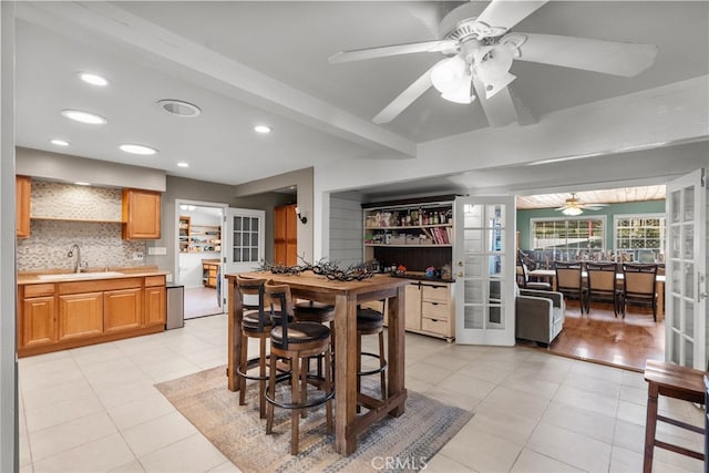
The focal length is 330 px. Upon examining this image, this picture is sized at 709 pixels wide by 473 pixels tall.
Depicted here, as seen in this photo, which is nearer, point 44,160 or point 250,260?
point 44,160

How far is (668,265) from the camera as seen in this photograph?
339cm

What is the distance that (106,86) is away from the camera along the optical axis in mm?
2361

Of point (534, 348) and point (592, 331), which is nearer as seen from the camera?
point (534, 348)

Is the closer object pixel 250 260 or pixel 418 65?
pixel 418 65

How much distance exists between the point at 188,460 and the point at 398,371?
1449 millimetres

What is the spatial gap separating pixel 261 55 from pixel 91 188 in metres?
4.15

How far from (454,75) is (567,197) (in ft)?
26.2

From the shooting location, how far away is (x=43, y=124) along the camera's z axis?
312 centimetres

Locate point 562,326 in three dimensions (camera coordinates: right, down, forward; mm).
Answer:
(3140, 1357, 4988)

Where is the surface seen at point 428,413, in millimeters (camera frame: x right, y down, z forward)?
(560, 1348, 2510)

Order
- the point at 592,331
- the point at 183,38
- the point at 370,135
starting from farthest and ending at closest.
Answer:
the point at 592,331
the point at 370,135
the point at 183,38

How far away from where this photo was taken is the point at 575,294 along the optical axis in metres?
6.55

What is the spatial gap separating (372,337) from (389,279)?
8.22ft

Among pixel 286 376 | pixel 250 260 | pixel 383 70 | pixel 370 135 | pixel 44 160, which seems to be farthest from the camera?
pixel 250 260

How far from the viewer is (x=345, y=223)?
5145 millimetres

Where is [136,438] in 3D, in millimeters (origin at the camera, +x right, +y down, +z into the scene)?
(-1451, 1344, 2199)

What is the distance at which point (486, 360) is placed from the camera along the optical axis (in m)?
3.70

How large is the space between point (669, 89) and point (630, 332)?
4.07 metres

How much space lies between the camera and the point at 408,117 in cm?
297

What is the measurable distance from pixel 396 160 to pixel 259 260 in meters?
3.86

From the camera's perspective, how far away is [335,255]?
4898 mm

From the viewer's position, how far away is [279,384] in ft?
10.0
